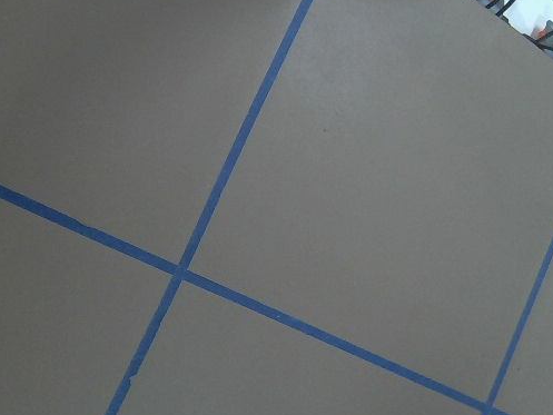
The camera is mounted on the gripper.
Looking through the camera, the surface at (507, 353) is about 0.61 metres away.
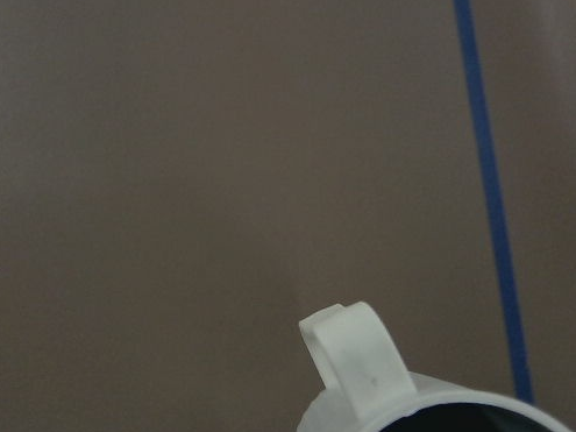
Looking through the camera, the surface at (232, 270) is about 0.33 metres away.
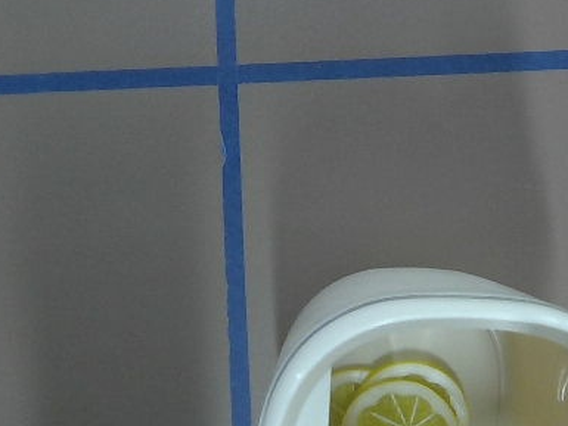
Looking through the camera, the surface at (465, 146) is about 0.35 metres away.
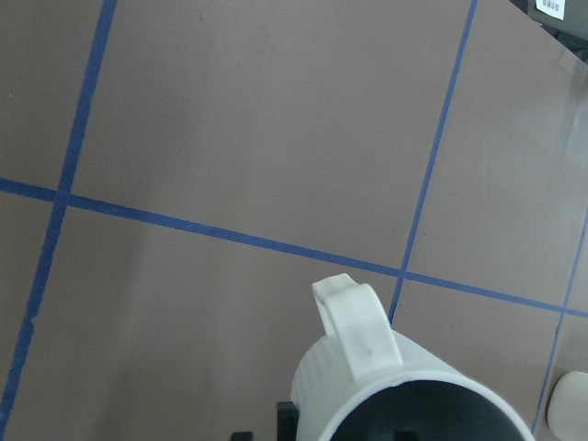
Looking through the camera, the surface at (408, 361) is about 0.17 metres away.
